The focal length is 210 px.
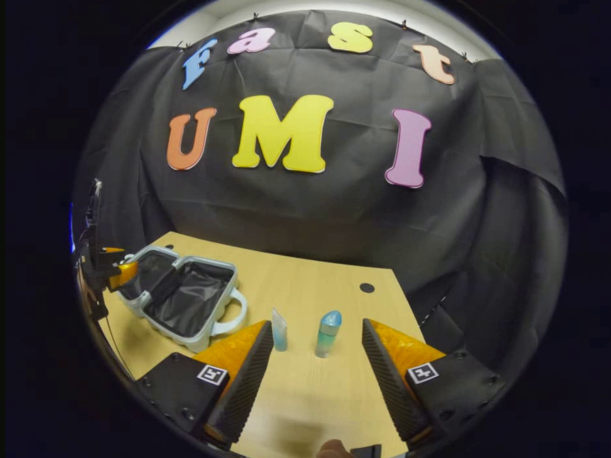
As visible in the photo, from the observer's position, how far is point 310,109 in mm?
621

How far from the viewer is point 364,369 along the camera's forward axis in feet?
1.200

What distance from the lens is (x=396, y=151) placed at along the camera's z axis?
641 millimetres

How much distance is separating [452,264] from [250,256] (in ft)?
3.148

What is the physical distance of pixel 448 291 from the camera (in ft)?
2.881

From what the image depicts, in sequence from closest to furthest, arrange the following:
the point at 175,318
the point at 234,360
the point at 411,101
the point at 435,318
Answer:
the point at 234,360 < the point at 175,318 < the point at 411,101 < the point at 435,318

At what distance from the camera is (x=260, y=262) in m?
0.790

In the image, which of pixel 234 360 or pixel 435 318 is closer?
pixel 234 360

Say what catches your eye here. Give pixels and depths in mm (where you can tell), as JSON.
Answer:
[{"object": "table", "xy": [305, 397]}, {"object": "suitcase", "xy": [181, 298], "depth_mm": 486}, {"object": "tube", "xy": [279, 330]}]

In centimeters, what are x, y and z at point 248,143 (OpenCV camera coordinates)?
(-22.2, -36.6, 69.1)

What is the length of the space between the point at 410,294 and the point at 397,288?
0.911 ft

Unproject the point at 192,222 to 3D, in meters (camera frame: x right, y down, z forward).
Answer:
(-0.546, -0.037, 0.884)

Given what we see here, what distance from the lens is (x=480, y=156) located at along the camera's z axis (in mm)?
594

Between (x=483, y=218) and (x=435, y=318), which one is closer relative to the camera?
(x=483, y=218)

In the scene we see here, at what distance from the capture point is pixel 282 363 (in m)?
0.371

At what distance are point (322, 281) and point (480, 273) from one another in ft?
2.527

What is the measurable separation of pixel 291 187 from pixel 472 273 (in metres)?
0.970

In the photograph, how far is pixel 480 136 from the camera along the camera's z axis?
0.553m
